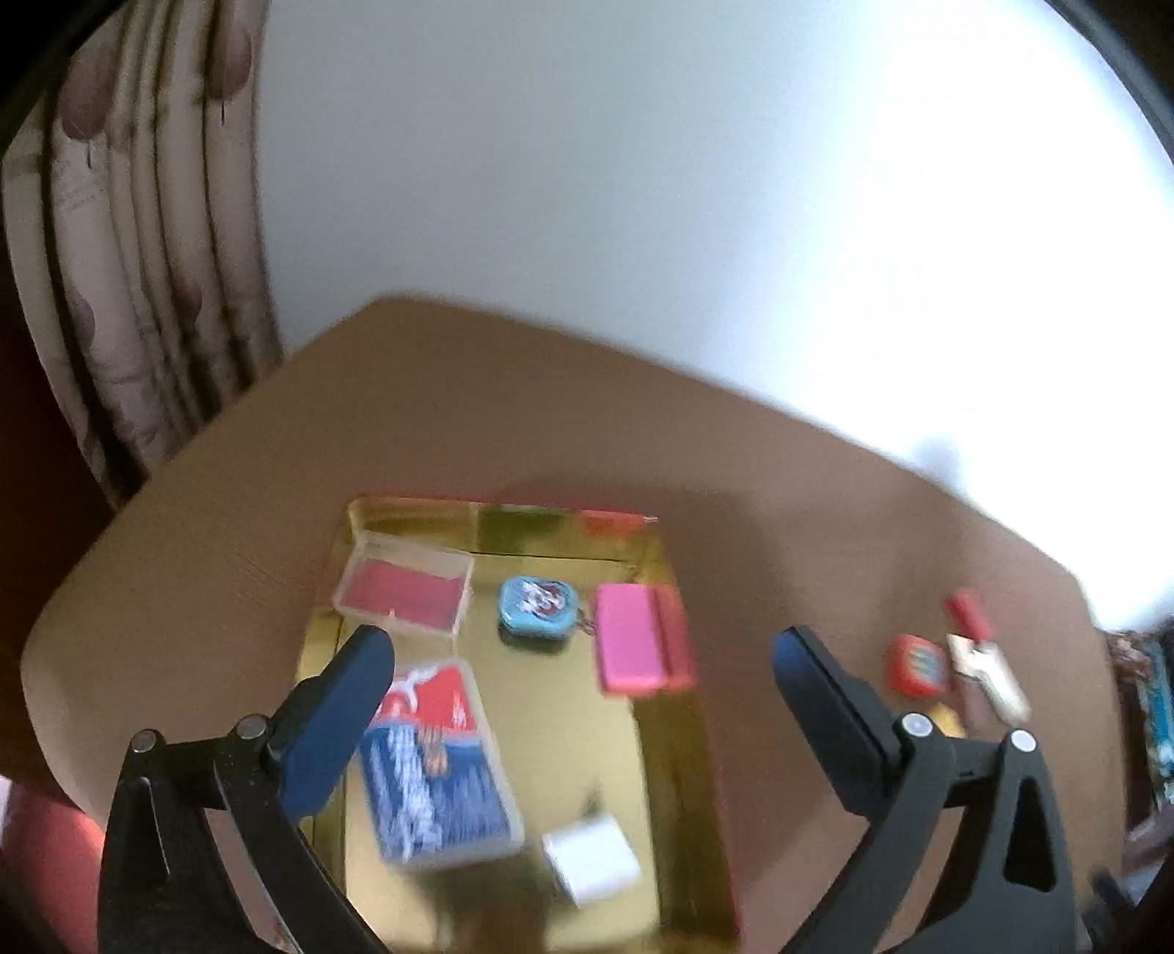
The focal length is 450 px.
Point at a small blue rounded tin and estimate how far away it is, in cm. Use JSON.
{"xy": [538, 611], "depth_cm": 25.0}
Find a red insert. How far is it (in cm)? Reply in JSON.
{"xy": [404, 593], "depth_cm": 23.7}
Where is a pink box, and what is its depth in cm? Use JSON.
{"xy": [635, 650], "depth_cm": 24.3}
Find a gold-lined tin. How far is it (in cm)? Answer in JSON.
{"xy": [683, 742], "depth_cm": 21.6}
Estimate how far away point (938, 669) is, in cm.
26.8
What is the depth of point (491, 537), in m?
0.28
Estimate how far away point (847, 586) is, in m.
0.33
